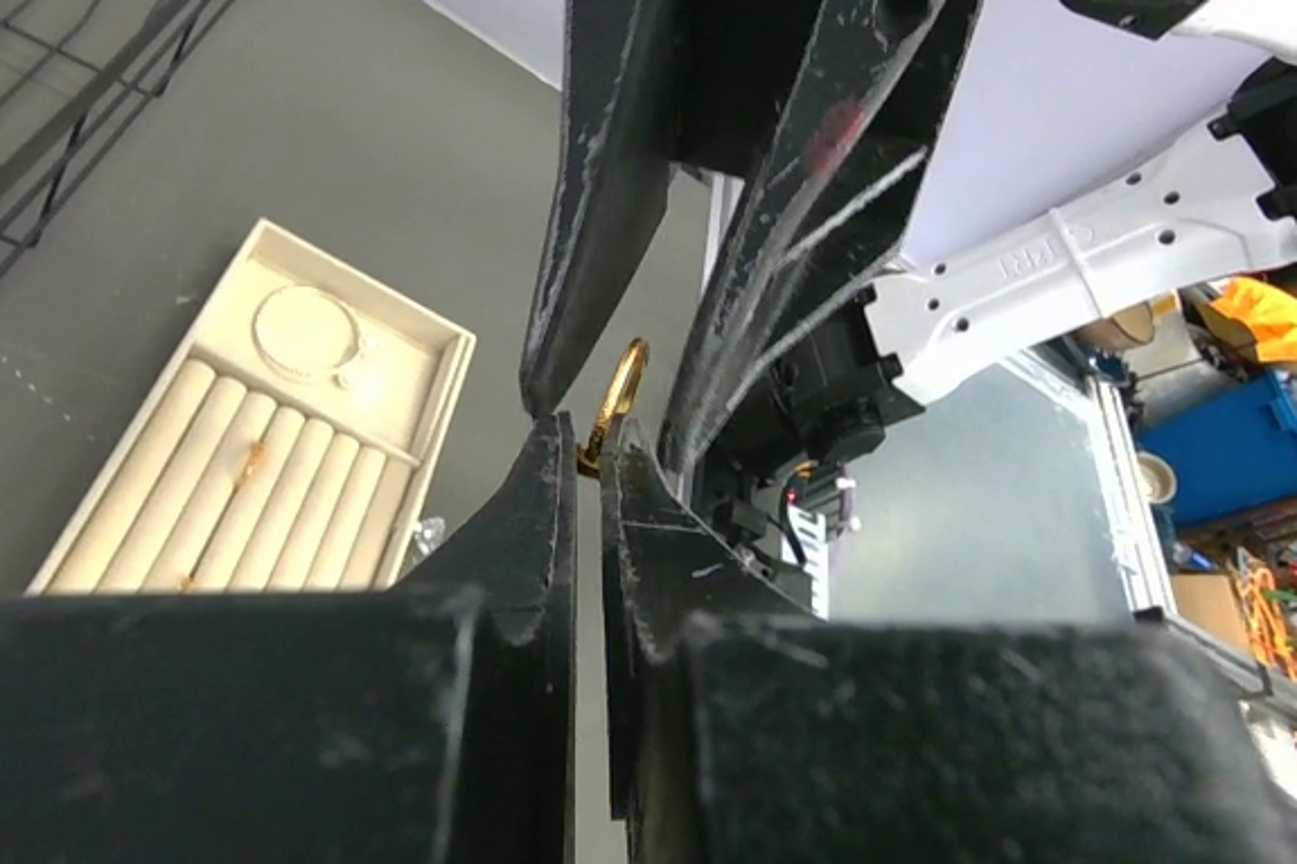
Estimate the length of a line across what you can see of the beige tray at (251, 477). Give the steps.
True size ≈ 13.6 cm
Edge pixels: (147, 399), (402, 556)
Size in pixels = √((402 - 147)² + (556 - 399)²) = 299 px
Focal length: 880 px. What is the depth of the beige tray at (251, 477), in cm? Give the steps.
Depth = focal length × true size / size in pixels = 880 × 13.6 / 299 = 40.0 cm
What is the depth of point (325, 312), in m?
0.48
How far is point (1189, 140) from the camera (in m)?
0.42
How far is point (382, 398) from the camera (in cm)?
47.7
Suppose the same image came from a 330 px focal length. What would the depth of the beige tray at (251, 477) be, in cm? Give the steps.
Depth = focal length × true size / size in pixels = 330 × 13.6 / 299 = 15.0 cm
